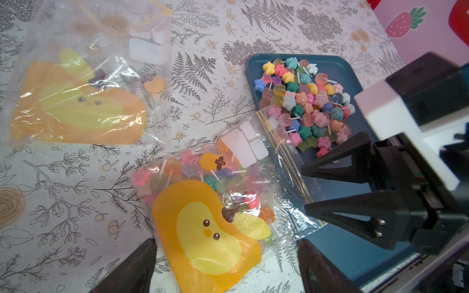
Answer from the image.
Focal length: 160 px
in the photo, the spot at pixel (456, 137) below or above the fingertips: above
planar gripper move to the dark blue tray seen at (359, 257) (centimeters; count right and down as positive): [+19.7, +15.8]
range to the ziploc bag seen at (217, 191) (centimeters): 19.9
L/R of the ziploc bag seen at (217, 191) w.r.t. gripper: left
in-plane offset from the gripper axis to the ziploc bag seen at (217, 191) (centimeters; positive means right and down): [-1.4, +4.3]
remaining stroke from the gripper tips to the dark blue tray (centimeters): 9.0
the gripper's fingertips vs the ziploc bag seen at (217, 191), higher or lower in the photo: lower
